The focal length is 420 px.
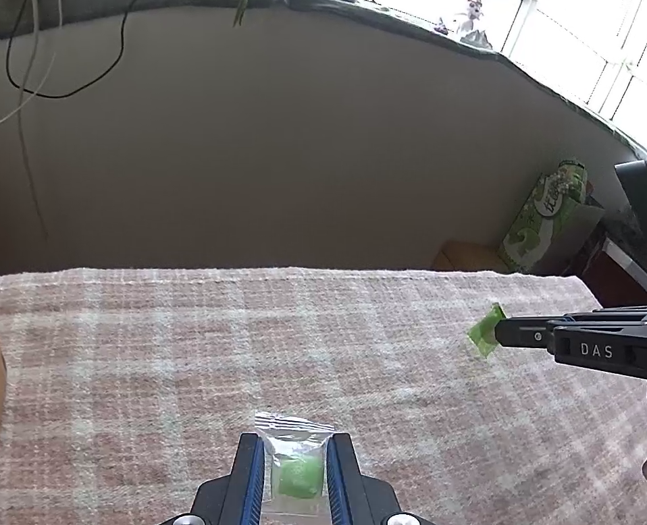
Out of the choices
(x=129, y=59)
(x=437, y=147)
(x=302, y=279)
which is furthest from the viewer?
(x=437, y=147)

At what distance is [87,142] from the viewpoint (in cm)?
53.6

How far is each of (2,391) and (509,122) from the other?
880 mm

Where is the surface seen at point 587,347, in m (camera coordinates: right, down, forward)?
(0.121, 0.033, 0.160)

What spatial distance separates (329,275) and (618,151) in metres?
1.023

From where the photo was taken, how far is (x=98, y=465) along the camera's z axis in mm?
165

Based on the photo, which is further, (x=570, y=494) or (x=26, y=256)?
(x=26, y=256)

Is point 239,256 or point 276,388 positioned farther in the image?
point 239,256

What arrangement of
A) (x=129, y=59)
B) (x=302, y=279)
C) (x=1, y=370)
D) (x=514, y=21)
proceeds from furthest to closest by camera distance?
(x=514, y=21) → (x=129, y=59) → (x=302, y=279) → (x=1, y=370)

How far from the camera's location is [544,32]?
1467 millimetres

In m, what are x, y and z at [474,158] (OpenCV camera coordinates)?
(0.305, -0.219, 0.792)

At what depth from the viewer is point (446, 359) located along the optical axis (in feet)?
0.962

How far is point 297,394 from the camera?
0.234 meters

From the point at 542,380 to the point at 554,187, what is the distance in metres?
0.673

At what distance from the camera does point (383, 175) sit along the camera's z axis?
75.8 cm

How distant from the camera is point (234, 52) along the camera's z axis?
0.537 m

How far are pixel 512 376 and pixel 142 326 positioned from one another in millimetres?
277

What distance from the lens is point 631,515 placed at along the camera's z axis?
21.5cm

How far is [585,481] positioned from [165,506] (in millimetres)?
291

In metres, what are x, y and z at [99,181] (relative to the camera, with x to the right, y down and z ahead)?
(-0.345, -0.141, 0.579)

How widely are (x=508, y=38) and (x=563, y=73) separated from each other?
17.04 inches

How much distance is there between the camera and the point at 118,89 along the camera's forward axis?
508 millimetres

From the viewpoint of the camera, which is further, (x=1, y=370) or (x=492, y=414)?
(x=492, y=414)
